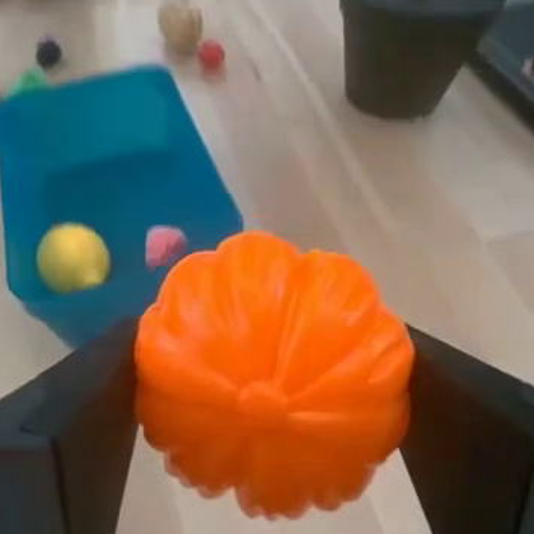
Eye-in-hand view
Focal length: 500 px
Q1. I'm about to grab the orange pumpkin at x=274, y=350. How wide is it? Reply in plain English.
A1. That'd be about 4.7 centimeters.

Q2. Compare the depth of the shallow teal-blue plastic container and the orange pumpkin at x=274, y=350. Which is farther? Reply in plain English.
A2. That would be the shallow teal-blue plastic container.

